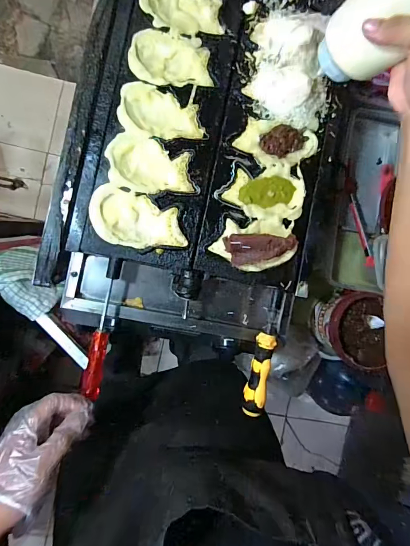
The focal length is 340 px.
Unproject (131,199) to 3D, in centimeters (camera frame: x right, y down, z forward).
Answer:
(-10.4, -10.5, 46.3)

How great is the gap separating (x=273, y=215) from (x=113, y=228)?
0.232 meters

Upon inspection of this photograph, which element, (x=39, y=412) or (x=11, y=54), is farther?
(x=11, y=54)

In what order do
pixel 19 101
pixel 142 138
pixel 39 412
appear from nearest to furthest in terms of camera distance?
pixel 39 412
pixel 142 138
pixel 19 101

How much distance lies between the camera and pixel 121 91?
0.443m

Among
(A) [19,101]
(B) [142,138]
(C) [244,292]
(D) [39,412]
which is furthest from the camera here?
(A) [19,101]

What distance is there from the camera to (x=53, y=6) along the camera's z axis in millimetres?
1232

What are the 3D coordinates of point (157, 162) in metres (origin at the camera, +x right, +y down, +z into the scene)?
(-0.067, -0.156, 0.460)

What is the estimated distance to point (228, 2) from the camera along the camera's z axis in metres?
0.452

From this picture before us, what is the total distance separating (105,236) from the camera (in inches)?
18.15

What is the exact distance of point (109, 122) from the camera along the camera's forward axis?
1.493 feet

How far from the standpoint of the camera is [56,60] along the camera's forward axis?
1260mm

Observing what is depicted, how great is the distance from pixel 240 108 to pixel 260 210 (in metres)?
0.152

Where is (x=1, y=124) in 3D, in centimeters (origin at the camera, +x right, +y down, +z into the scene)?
(-77.4, -56.8, 121.3)

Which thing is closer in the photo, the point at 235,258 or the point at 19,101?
the point at 235,258

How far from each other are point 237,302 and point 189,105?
31.6cm

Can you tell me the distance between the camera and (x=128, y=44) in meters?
0.440

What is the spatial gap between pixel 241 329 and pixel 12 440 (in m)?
0.339

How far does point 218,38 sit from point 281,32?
0.292ft

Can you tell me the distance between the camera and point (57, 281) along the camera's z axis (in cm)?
50.9

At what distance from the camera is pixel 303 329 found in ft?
2.623

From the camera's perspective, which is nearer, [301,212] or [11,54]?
[301,212]

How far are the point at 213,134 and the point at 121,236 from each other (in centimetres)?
19.7
